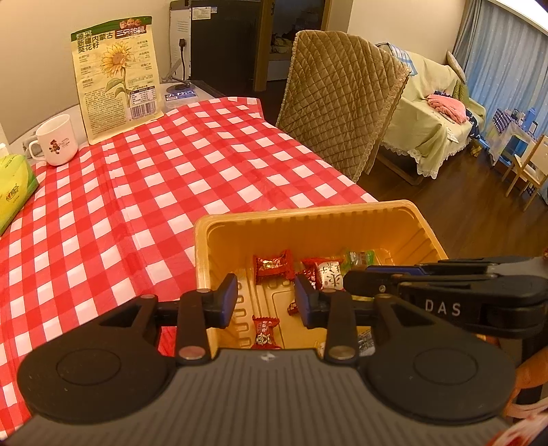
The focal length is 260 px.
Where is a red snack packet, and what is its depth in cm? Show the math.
Pixel: (280, 265)
Opposite edges: (255, 268), (292, 264)
Apparent size = √((292 - 255)² + (268 - 264)²) = 37 px
True size ≈ 4.2 cm
Depth = focal length · true size / apparent size = 260 · 4.2 / 37 = 29.5 cm
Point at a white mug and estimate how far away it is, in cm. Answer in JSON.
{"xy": [55, 137], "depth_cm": 34.4}
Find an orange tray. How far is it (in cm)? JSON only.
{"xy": [393, 228], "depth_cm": 31.1}
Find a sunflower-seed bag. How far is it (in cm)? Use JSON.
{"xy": [113, 55], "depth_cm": 39.1}
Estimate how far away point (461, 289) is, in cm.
9.8
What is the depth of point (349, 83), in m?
0.72
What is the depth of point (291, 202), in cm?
36.8
